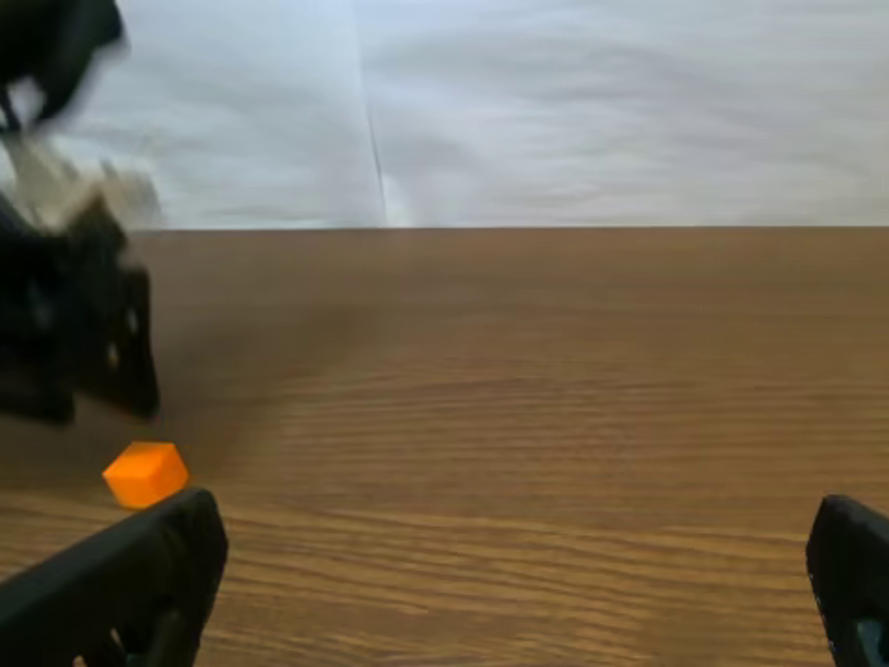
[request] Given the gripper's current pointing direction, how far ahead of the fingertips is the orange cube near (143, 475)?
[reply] roughly 17.3 cm
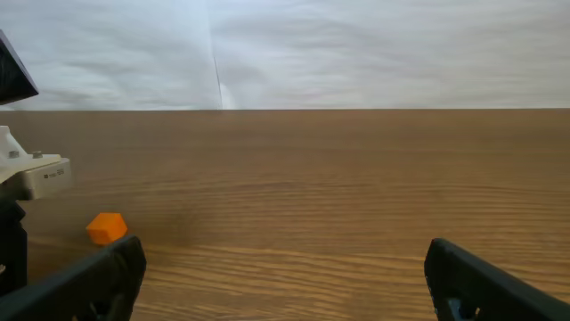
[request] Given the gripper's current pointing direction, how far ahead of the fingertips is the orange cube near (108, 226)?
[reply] roughly 17.7 cm
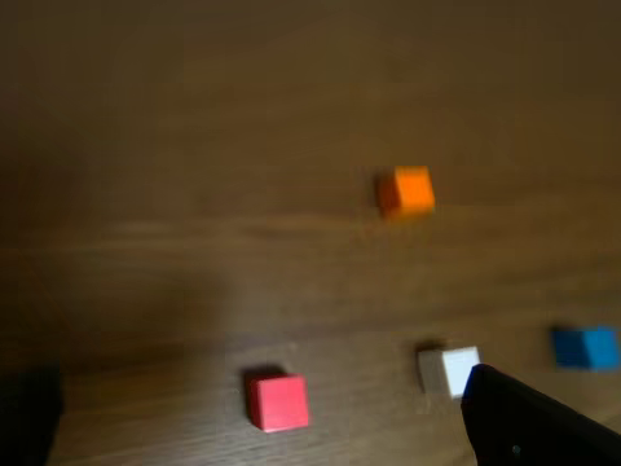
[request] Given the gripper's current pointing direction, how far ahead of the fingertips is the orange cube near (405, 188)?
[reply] roughly 20.9 cm
